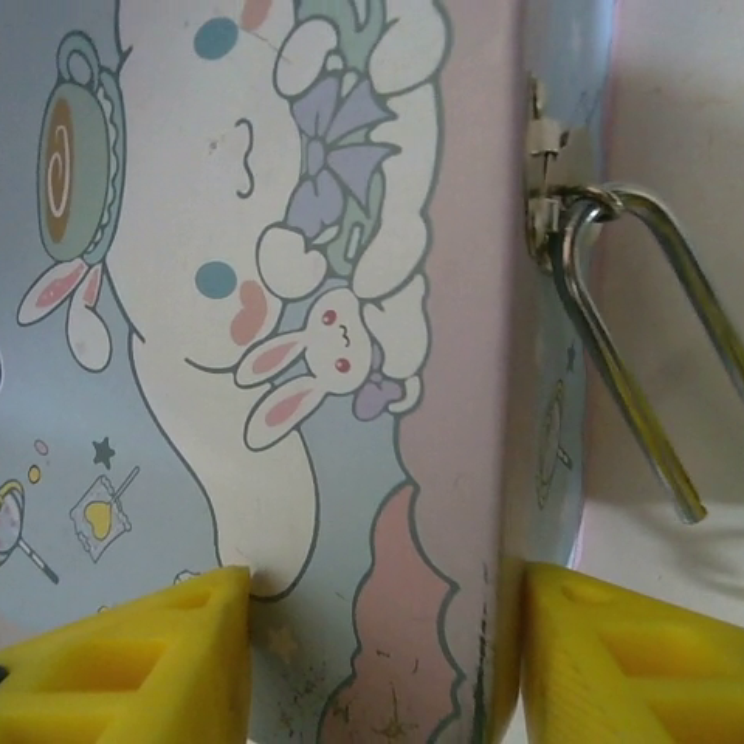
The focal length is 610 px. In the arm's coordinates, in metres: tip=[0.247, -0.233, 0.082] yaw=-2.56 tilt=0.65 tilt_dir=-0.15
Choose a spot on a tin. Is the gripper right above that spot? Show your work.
Tin: at (192, 389)
Spot straight below the gripper: (388, 594)
Offset right in the image ~ -0.029 m
Offset up in the image ~ 0.031 m
Image right, in the arm's axes = (cos(yaw), sin(yaw)) = (cos(-2.56), sin(-2.56)) = (-0.836, -0.549)
Image up, in the arm's axes = (-sin(yaw), cos(yaw)) = (0.549, -0.836)
Move = offset right * image right + offset up * image up = -0.029 * (-0.836, -0.549) + 0.031 * (0.549, -0.836) = (0.041, -0.010) m
New position = tip + move = (0.247, -0.233) + (0.041, -0.010) = (0.288, -0.243) m
Distance to move = sqrt(0.041**2 + (-0.010)**2) = 0.042 m
Lined up (within 0.02 m)? 0.042 >= 0.02, so no
